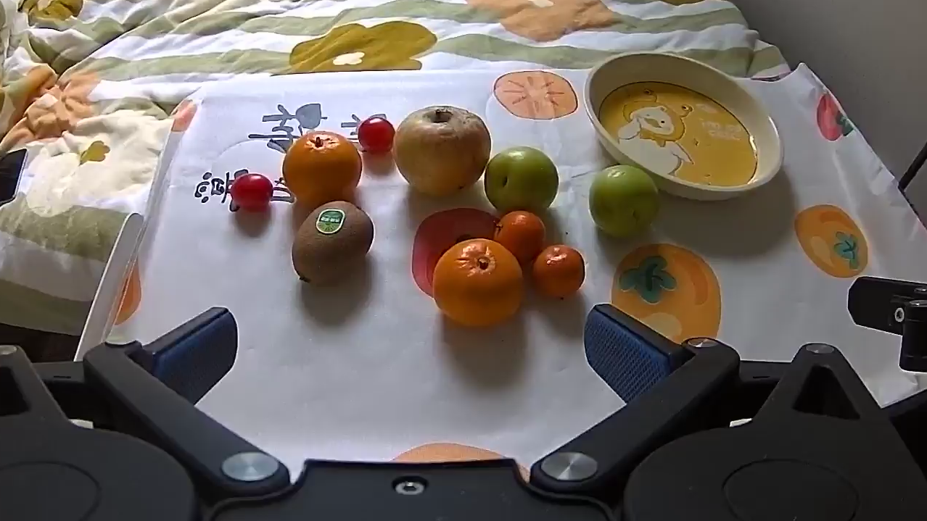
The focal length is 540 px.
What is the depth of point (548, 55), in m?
0.879
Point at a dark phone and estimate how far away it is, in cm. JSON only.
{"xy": [2, 178], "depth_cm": 71.2}
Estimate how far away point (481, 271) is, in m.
0.321
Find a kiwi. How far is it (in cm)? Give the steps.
Location: (332, 240)
Edges: (298, 275), (362, 210)
Size in pixels = √((362 - 298)² + (275 - 210)²) = 91 px
True size ≈ 6.2 cm
Depth = focal length × true size / size in pixels = 540 × 6.2 / 91 = 36.8 cm
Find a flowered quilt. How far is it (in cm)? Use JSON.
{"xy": [62, 57], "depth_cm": 94.6}
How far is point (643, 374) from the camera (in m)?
0.109
